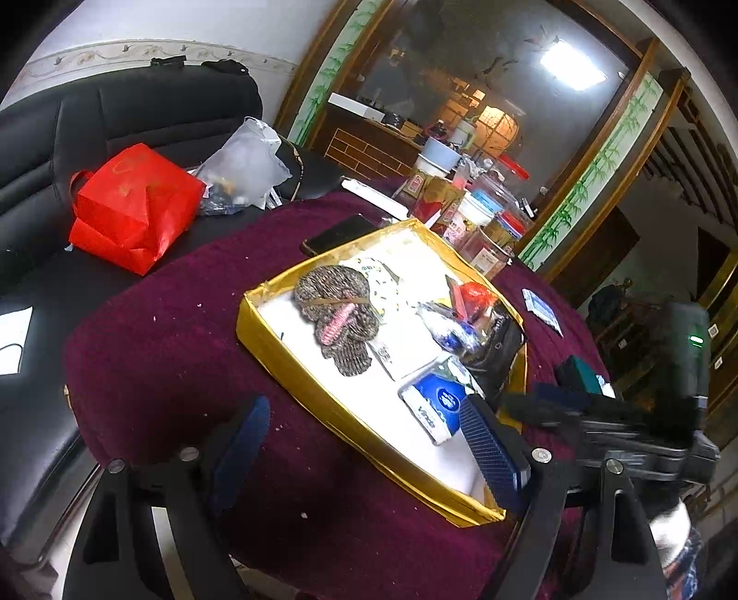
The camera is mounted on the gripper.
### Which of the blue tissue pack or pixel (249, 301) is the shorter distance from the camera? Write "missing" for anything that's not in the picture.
pixel (249, 301)

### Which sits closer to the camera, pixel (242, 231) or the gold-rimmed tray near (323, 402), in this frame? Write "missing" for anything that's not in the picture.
the gold-rimmed tray near (323, 402)

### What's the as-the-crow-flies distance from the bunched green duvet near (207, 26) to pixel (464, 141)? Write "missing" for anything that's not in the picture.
missing

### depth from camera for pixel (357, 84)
45.4 inches

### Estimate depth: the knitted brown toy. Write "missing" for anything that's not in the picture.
7.9 inches

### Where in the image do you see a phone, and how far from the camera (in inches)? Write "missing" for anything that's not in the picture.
(336, 233), 13.6 inches

